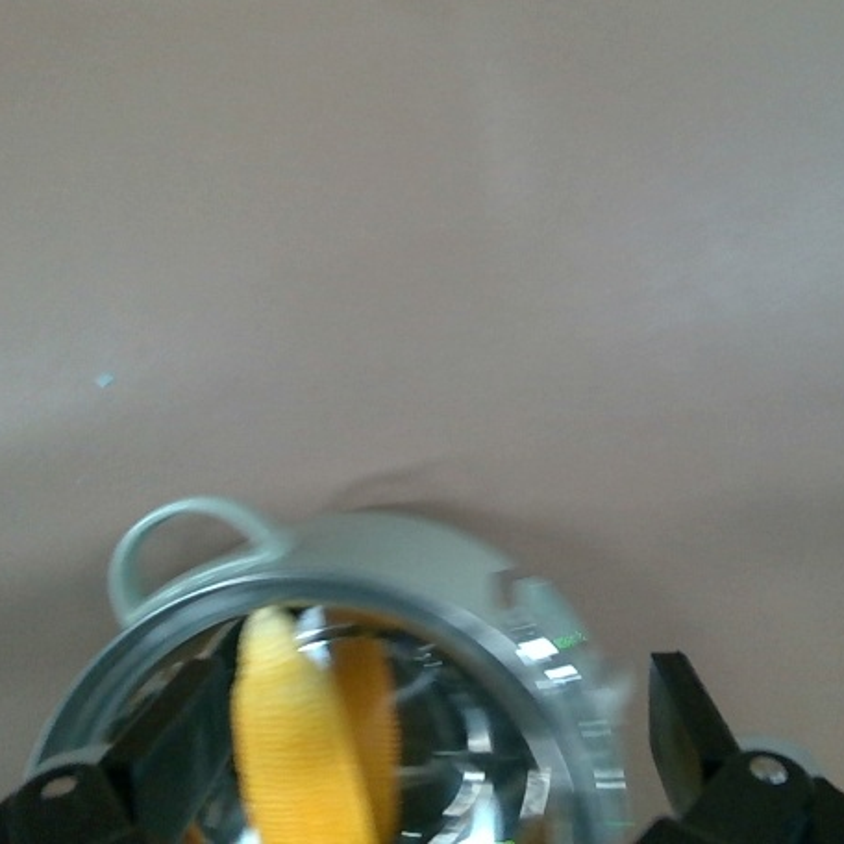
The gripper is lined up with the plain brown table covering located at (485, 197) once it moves 0.011 m right and 0.146 m up.
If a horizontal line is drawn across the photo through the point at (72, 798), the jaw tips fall above it.
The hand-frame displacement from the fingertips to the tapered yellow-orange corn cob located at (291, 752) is 0.059 m left, 0.075 m down and 0.083 m forward.
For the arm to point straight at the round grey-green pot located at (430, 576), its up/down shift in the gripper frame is 0.028 m down.
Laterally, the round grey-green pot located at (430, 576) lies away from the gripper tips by 0.013 m left.
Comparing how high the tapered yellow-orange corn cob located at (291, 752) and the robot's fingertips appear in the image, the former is lower.
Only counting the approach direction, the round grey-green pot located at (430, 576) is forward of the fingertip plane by 0.133 m.
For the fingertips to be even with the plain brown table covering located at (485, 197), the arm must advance 0.254 m.
